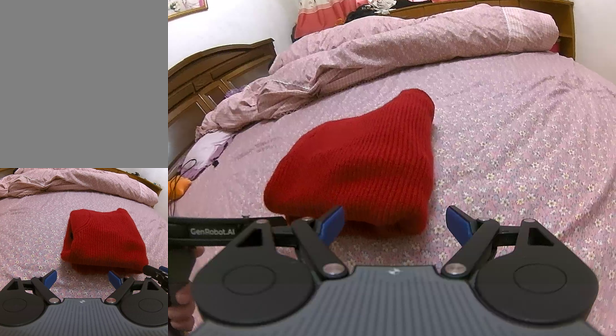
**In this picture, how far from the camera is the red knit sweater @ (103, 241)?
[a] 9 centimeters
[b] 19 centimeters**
b

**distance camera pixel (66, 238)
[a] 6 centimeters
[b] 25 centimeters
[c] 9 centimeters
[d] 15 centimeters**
b

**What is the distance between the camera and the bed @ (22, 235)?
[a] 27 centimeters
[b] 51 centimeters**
a

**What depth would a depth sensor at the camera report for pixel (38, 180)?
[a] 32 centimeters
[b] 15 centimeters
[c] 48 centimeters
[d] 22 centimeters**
c

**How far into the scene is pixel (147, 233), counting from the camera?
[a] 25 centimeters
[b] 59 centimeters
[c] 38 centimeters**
c

